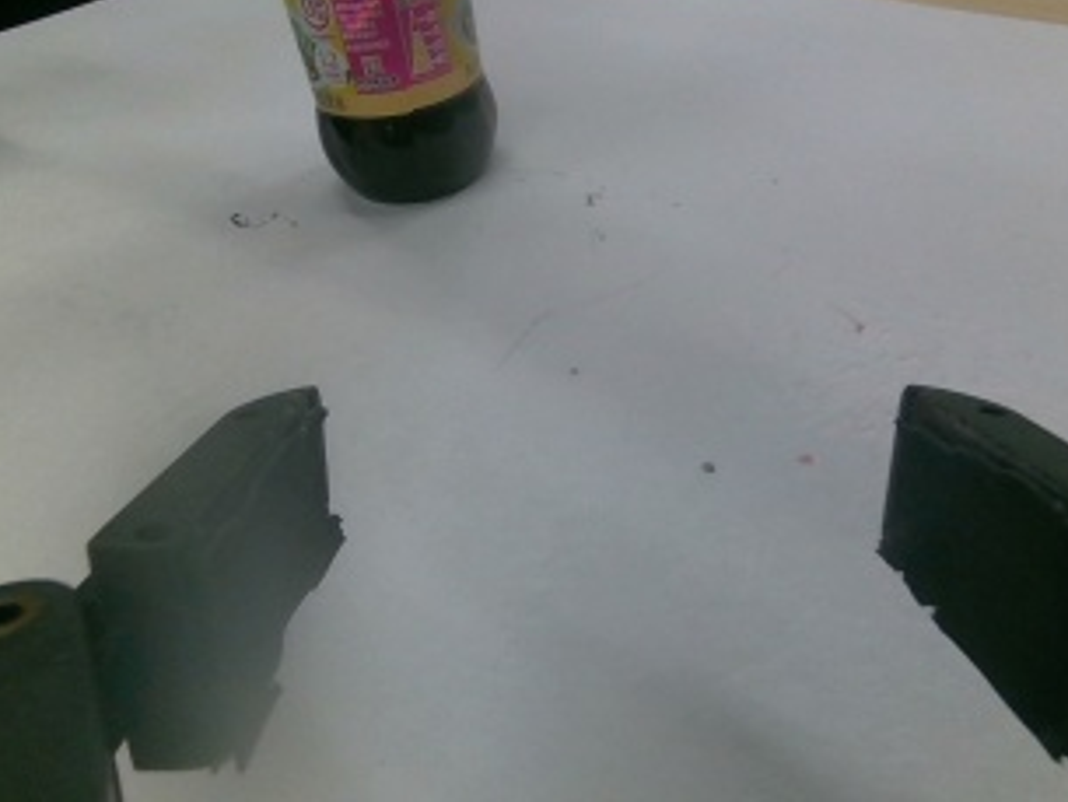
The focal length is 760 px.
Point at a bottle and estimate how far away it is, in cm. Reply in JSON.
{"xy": [383, 12], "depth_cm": 22.8}
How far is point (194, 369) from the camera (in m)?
0.221
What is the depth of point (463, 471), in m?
0.182
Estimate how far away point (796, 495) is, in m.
0.166
